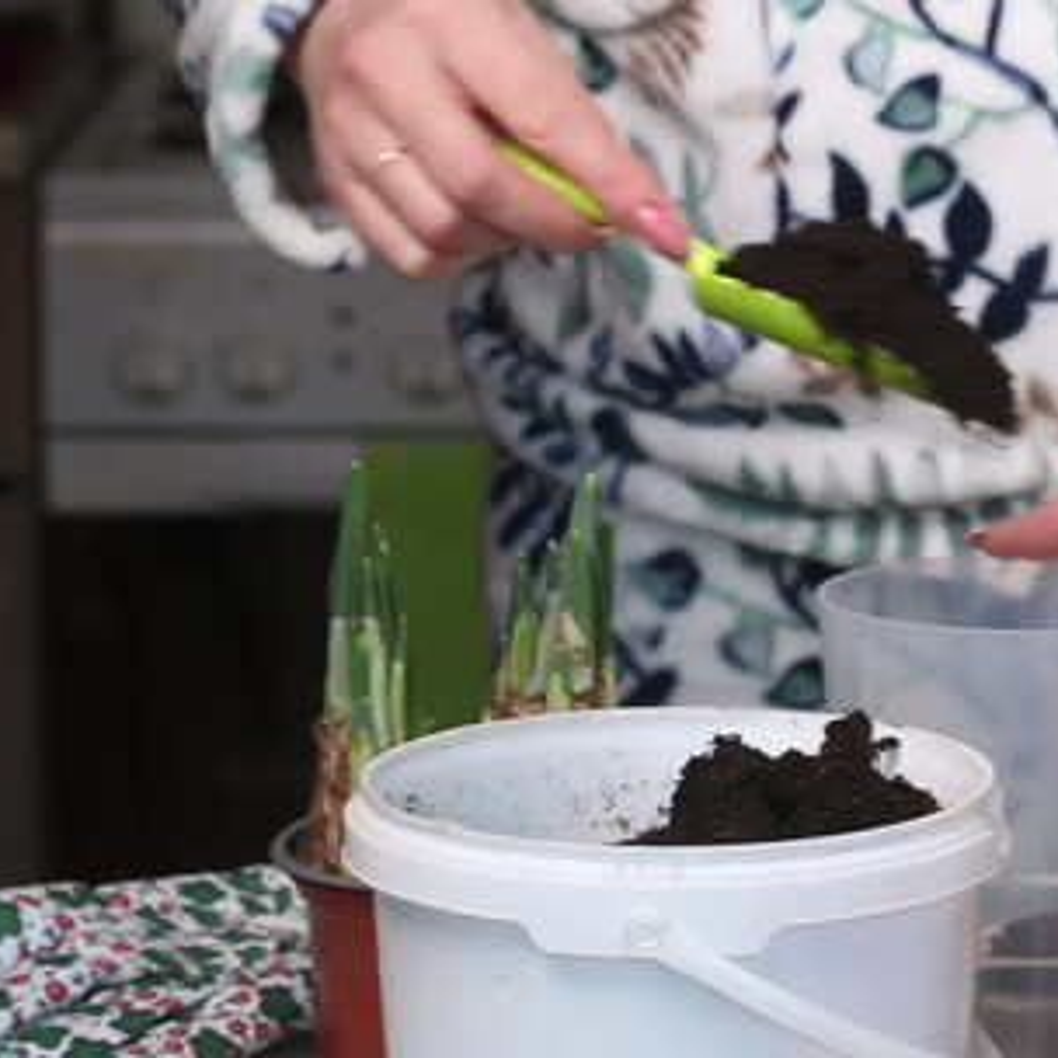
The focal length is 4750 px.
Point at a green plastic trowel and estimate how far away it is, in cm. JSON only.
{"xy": [743, 294], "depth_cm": 151.0}
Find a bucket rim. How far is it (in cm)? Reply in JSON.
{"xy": [676, 854], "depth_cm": 120.1}
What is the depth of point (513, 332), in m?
1.876
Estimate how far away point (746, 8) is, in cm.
173.8
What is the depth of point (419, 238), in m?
1.613
